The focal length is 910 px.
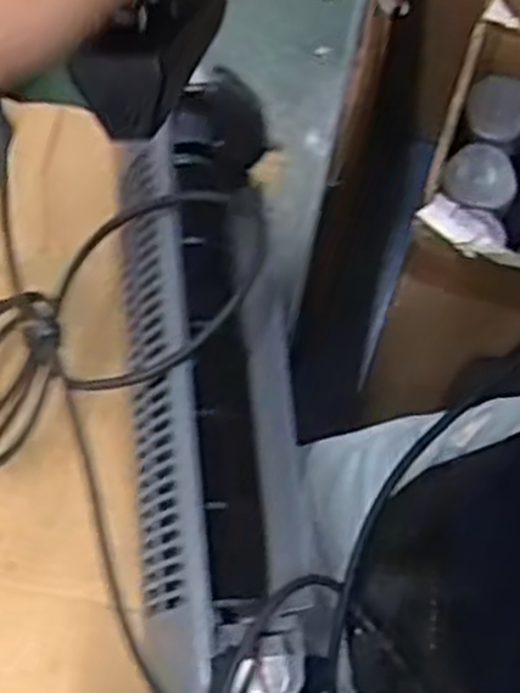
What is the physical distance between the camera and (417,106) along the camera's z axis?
1246mm

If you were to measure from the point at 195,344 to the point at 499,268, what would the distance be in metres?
0.416

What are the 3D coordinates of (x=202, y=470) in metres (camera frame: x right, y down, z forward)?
(-0.025, 0.055, 0.394)

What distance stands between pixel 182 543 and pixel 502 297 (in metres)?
0.494

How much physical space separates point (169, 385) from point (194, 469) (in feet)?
0.130

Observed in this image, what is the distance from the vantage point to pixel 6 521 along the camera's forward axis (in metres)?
0.455

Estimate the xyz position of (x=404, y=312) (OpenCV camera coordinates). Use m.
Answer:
(0.134, -0.029, 0.869)

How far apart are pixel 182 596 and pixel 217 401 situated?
0.093 meters

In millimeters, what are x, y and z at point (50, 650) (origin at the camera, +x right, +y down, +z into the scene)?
(-102, 148, 426)

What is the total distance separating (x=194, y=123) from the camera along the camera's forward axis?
0.470 meters

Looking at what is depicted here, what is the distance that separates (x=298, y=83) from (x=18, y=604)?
338mm

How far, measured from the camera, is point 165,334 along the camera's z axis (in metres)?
0.417

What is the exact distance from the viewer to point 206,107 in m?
0.474

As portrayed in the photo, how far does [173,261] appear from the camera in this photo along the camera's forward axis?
42.5 centimetres

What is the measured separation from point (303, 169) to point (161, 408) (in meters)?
0.197

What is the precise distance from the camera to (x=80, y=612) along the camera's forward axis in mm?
436

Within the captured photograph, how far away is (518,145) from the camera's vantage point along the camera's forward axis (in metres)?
1.055

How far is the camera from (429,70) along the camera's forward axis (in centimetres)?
119.1
